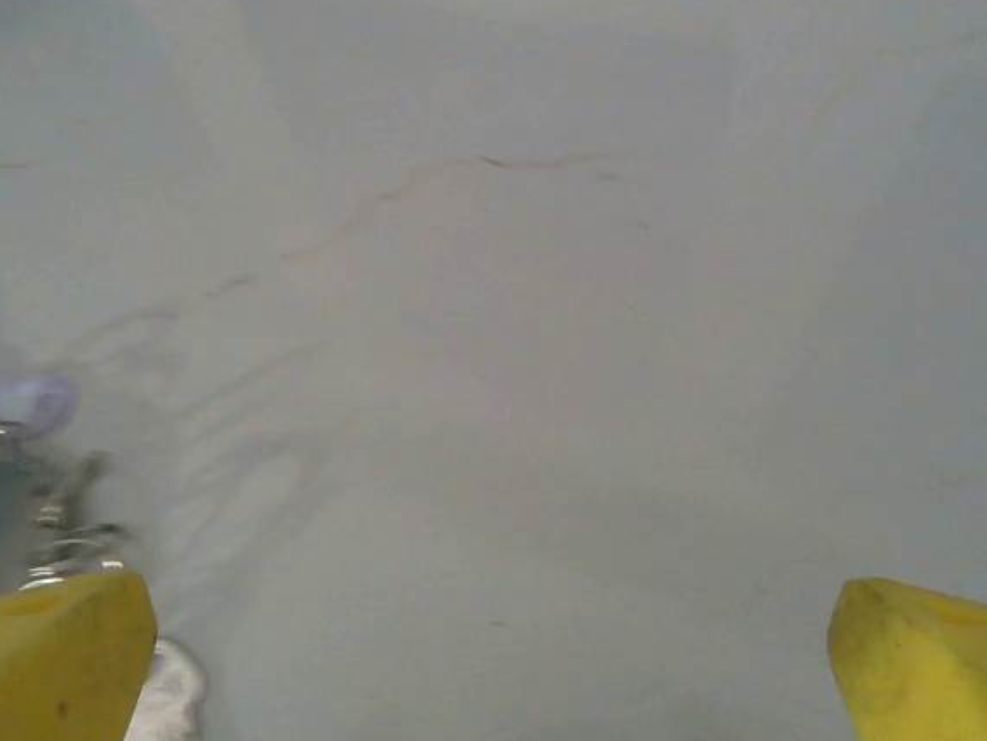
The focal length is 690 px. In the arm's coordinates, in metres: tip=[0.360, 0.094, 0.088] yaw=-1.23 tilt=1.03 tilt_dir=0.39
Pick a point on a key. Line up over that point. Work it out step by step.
Key: pixel (162, 726)
Where the gripper would land: (515, 683)
Offset right in the picture ≈ -0.083 m
Offset up in the picture ≈ -0.010 m
Picture right, in the arm's axes = (cos(yaw), sin(yaw)) = (cos(-1.23), sin(-1.23)) = (0.334, -0.942)
Picture up, in the arm's axes = (-sin(yaw), cos(yaw)) = (0.942, 0.334)
Move = offset right × picture right + offset up × picture up = -0.083 × (0.334, -0.942) + (-0.010) × (0.942, 0.334) = (-0.037, 0.075) m
New position = tip + move = (0.360, 0.094) + (-0.037, 0.075) = (0.323, 0.169) m
Distance to move = √((-0.037)² + 0.075²) = 0.084 m
Already lined up (within 0.02 m)? 0.084 ≥ 0.02, so no
